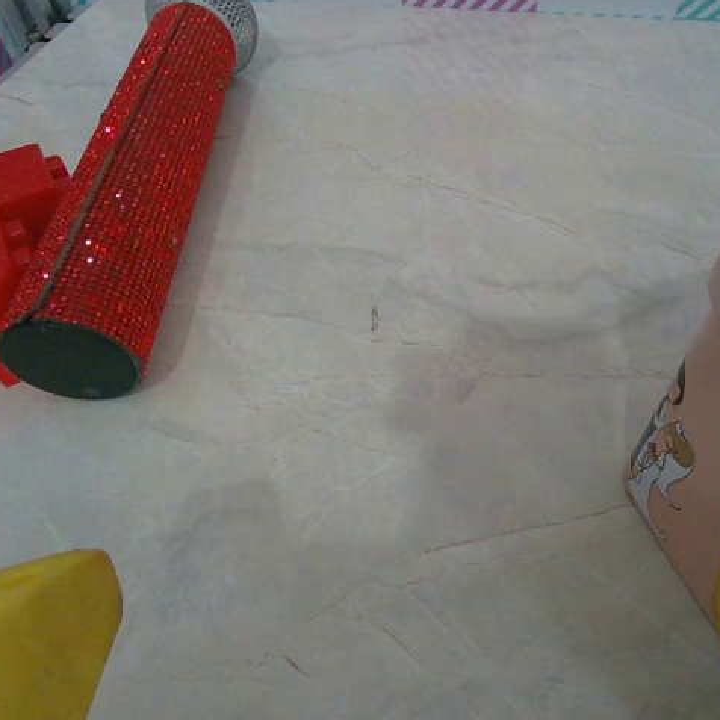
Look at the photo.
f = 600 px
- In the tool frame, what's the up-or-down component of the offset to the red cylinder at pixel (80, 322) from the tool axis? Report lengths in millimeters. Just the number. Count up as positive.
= +12
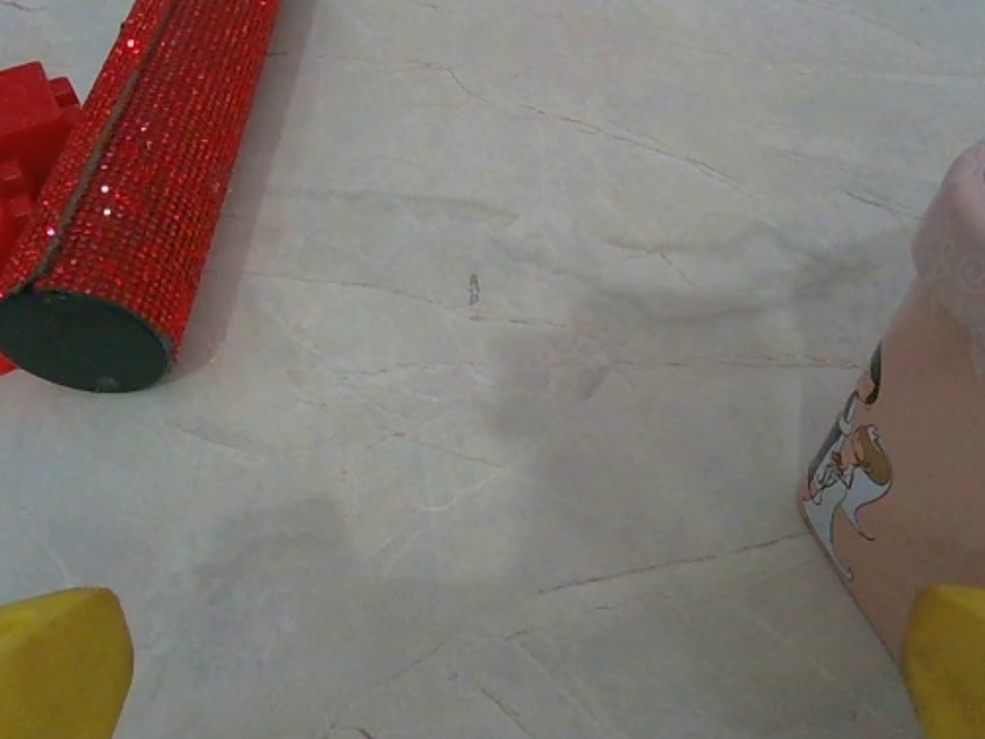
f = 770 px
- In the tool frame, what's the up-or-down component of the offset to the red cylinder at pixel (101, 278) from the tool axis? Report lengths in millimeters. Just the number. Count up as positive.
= +14
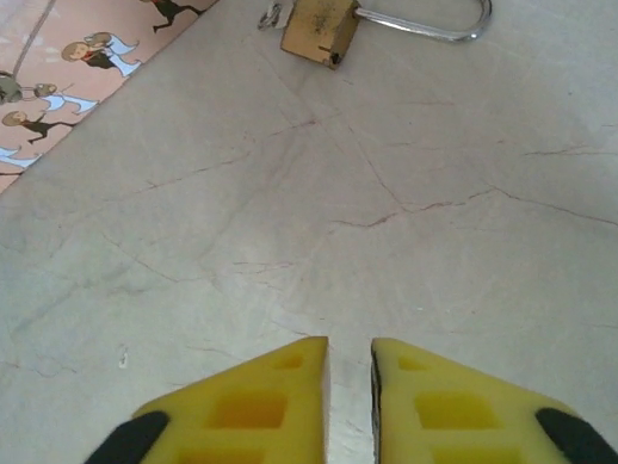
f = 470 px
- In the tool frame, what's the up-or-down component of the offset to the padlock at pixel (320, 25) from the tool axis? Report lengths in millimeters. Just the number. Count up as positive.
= +46
